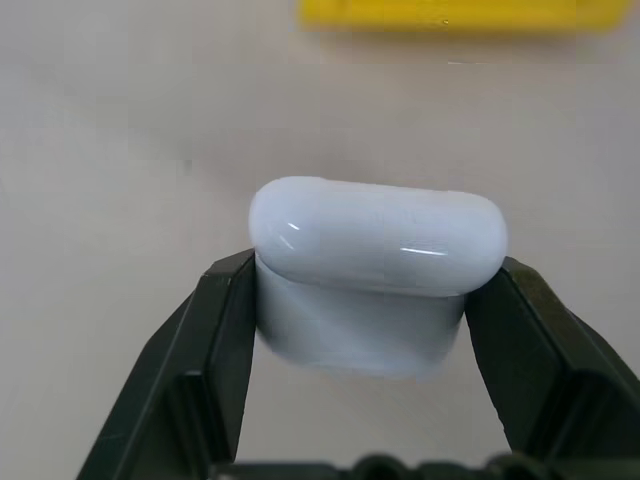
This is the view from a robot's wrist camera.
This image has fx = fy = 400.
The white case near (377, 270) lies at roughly 2.9 inches from the camera.
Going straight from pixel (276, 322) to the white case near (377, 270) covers 1.1 inches.
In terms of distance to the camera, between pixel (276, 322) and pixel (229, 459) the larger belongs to pixel (276, 322).
